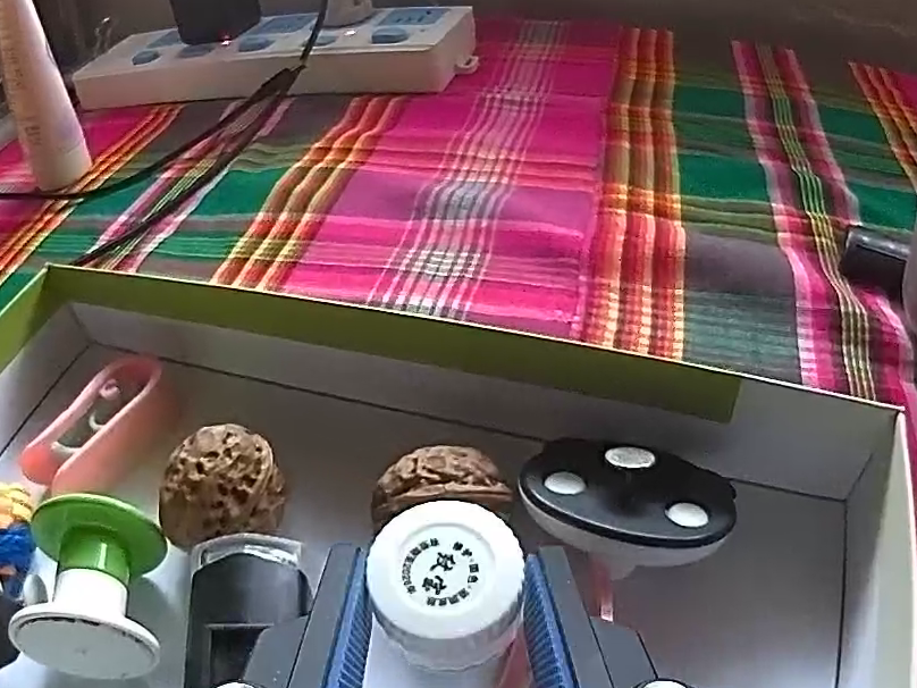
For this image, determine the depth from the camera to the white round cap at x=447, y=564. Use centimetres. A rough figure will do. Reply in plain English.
The camera is separated from the white round cap at x=447, y=564 by 11 cm.
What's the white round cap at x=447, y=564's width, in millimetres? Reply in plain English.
The white round cap at x=447, y=564 is approximately 25 mm in width.
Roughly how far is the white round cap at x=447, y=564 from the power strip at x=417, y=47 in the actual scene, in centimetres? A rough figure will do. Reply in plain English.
The distance separating the white round cap at x=447, y=564 and the power strip at x=417, y=47 is roughly 28 cm.
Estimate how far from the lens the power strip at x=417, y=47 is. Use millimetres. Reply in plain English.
The depth of the power strip at x=417, y=47 is 316 mm.
